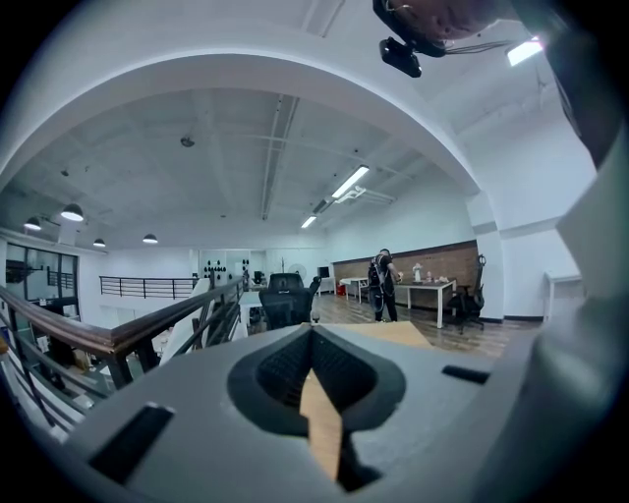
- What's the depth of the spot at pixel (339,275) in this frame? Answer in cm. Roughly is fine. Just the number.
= 593
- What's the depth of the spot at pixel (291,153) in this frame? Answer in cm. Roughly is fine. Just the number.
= 251
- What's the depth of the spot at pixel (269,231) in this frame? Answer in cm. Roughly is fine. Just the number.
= 524
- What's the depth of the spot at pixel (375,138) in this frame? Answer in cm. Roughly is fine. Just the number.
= 220
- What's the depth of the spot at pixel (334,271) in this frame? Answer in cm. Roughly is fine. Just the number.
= 622
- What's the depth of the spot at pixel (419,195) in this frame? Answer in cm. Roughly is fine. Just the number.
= 282
